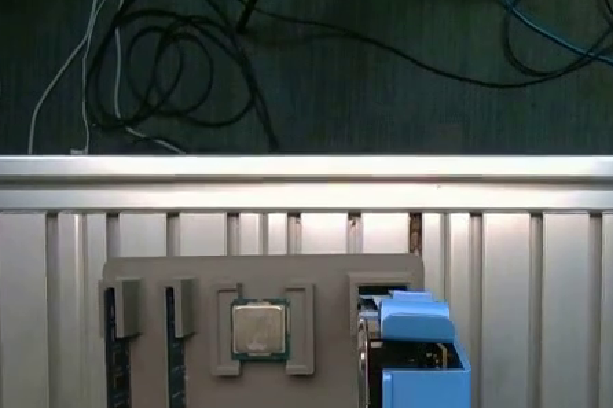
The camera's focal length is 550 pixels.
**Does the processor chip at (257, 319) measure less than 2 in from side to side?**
Yes.

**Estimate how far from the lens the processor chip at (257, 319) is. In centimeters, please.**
33.7 cm.

